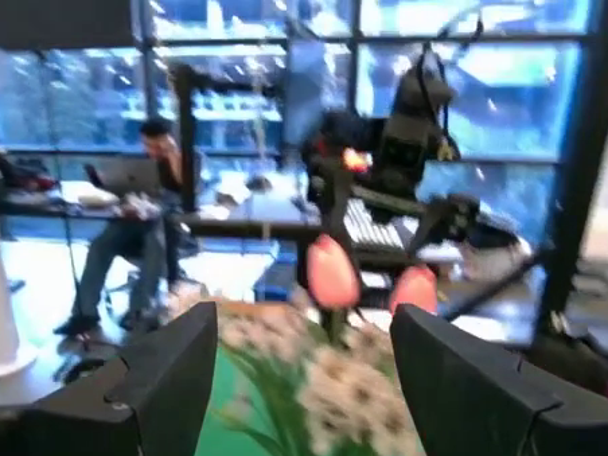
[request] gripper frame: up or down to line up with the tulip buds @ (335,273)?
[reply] down
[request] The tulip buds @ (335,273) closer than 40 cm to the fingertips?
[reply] yes
